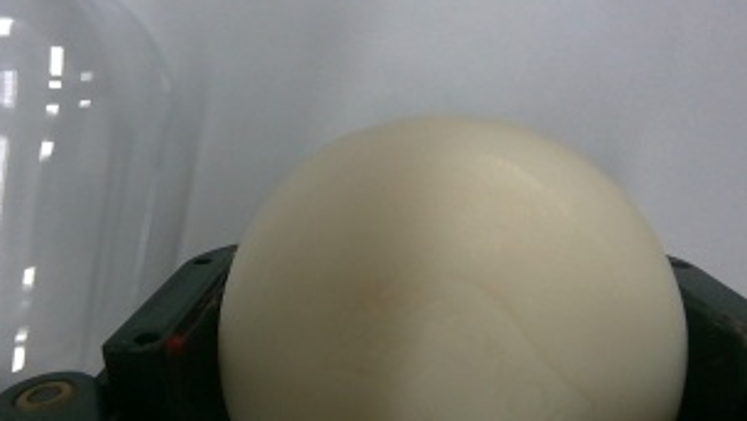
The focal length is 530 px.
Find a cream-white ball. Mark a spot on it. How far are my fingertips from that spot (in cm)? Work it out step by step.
Where the fingertips would meet: at (430, 299), depth ≈ 11.4 cm
Cream-white ball: at (454, 346), depth ≈ 6.7 cm
Forward = object depth - fingertip depth = 6.7 - 11.4 = -4.7 cm
Right of the fingertips ≈ -0.1 cm
Down from the fingertips ≈ 0.3 cm
Distance = sqrt(forward^2 + right^2 + down^2) = sqrt((-4.7)^2 + (-0.1)^2 + 0.3^2) = 4.7 cm
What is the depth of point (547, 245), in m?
0.066
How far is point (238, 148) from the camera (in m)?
0.118
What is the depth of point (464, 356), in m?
0.067
